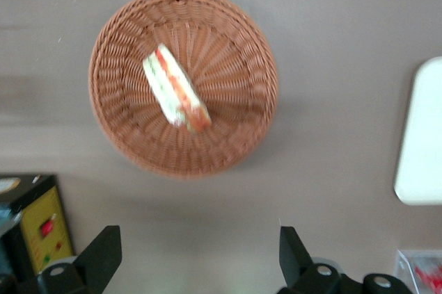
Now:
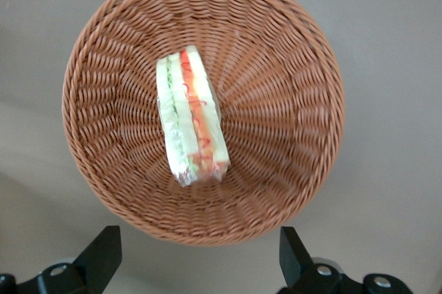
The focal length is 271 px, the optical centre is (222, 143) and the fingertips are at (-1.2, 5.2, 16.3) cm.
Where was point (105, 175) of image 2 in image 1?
[136, 147]
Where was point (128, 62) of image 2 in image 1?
[124, 69]
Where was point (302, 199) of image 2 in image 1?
[266, 121]
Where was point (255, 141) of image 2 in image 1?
[224, 94]
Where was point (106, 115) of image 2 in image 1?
[123, 109]
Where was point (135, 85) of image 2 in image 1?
[134, 83]
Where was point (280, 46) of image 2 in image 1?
[219, 25]
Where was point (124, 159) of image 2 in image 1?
[144, 135]
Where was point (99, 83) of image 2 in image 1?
[111, 88]
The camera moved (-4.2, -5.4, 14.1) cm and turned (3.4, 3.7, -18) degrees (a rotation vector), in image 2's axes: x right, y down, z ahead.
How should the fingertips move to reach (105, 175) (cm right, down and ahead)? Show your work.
Match in image 1: (136, 147)
Lens distortion: small
With the camera's turn undone = (136, 147) rotated by (-3.4, -3.7, 18) degrees = (117, 133)
Disparity in y = 133 − 175 = -42 px
Pixels from centre = 133 − 143 = -10 px
Depth = (focal length × move down − pixels from centre × move ahead) ÷ disparity = (271 × (-5.4) − (-10) × 14.1) ÷ (-42) = (-1463.4 − (-141)) ÷ (-42) = -1322.4 ÷ (-42) = 31.5 cm
Right of the camera = (x − centre x) × depth ÷ focal length = (105 − 222) × 31.5 ÷ 271 = -13.6 cm
Down from the camera = (y − centre y) × depth ÷ focal length = (175 − 143) × 31.5 ÷ 271 = 3.7 cm
Offset = (right, down, depth) − fingertips = (-13.6, 3.7, 31.5) − (-1.2, 5.2, 16.3) = (-12.4, -1.5, 15.2) cm
Is that point where the fingertips would close? no
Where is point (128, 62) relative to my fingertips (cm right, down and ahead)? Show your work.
Match in image 1: (124, 69)
Lens distortion: small
With the camera's turn undone = (124, 69) rotated by (-3.4, -3.7, 18) degrees = (132, 55)
Disparity in y = 55 − 62 = -7 px, too small to triangulate
Estimated depth ≈ 31.3 cm
Right of the camera ≈ -10.9 cm
Down from the camera ≈ -9.5 cm
Offset = (right, down, depth) − fingertips = (-10.9, -9.5, 31.3) − (-1.2, 5.2, 16.3) = (-9.7, -14.7, 15.0) cm
Is that point where the fingertips would close? no
